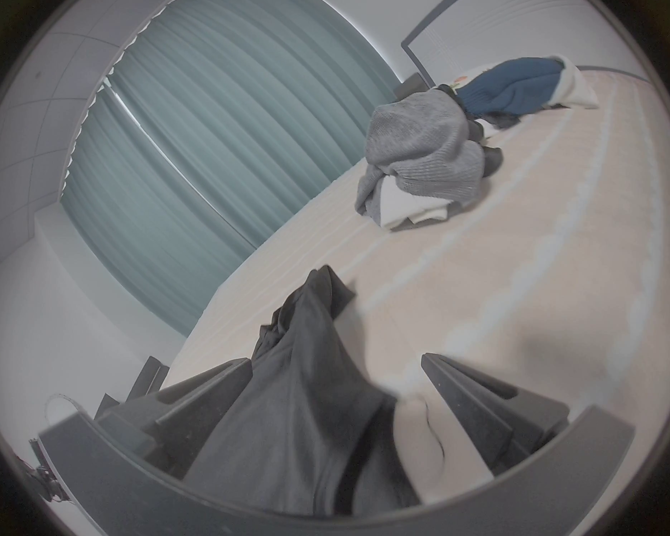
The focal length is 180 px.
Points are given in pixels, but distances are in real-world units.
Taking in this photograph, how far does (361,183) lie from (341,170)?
1109 mm

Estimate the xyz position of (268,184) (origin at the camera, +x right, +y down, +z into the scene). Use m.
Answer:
(-0.486, -0.604, 1.231)

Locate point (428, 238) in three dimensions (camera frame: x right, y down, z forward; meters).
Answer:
(0.093, -0.029, 0.171)

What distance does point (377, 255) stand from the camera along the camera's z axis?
0.211 meters

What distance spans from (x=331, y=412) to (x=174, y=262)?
2.008 metres

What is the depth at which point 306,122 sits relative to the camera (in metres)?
1.058

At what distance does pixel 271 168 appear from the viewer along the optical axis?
1.178m

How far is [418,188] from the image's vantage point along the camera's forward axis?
6.58 inches

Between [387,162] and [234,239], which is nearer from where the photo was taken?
[387,162]

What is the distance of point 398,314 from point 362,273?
76 millimetres

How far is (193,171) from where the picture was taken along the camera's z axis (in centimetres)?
108.0

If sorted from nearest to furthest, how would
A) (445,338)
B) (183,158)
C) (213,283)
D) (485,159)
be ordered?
(445,338), (485,159), (183,158), (213,283)

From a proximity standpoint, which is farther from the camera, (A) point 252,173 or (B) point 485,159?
(A) point 252,173

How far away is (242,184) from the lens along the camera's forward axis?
1.201 m

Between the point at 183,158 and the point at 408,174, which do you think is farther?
the point at 183,158

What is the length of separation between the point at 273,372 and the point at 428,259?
180 mm

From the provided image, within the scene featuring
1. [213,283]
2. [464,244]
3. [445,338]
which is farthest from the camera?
[213,283]

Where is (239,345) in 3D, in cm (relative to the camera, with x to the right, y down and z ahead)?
(-16.8, 13.6, 28.9)

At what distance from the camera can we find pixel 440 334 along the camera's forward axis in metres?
0.104

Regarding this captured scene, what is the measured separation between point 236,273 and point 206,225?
2.175 feet

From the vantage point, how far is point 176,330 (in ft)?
5.937

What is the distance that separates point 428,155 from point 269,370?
0.850 feet

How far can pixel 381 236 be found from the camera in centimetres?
23.3
